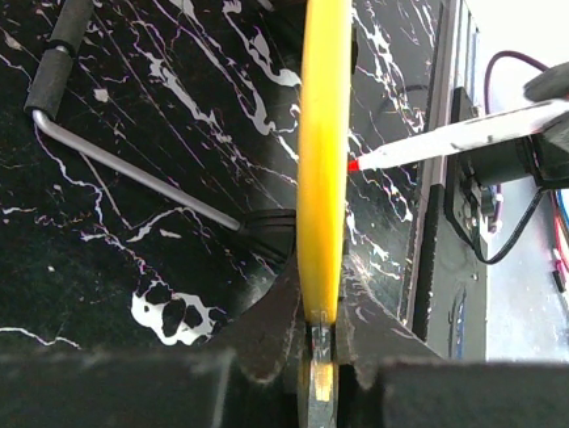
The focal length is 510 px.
Operator: Report the depth value at the spot at column 207, row 194. In cm, please. A rough figure will do. Number only.
Robot: 25
Operator: Report the depth value at the spot at column 198, row 121. In cm, please. A rough figure will do. Number only.
Robot: 26
Operator: Report the depth value at the spot at column 480, row 420. In cm, please. A rough figure will do. Number only.
Robot: 3
Operator: Report the depth value at the spot at column 390, row 255. In cm, please. A rough figure will do. Number only.
Robot: 39
